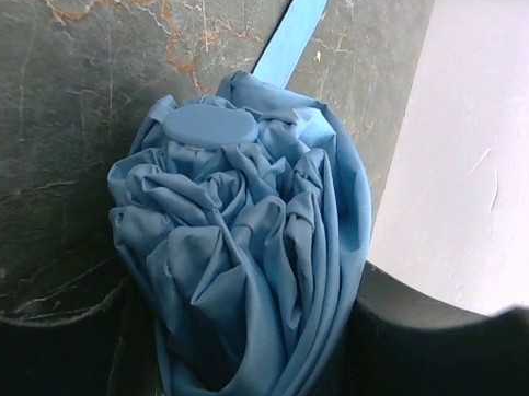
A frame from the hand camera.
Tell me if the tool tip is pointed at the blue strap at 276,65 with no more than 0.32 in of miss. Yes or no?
No
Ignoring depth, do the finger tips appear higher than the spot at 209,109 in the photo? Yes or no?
No
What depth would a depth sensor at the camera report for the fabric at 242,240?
3.4 in
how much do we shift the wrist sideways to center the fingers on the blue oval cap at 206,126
0.3 in left
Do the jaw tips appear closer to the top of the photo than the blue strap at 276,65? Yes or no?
No
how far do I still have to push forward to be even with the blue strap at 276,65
3.4 in
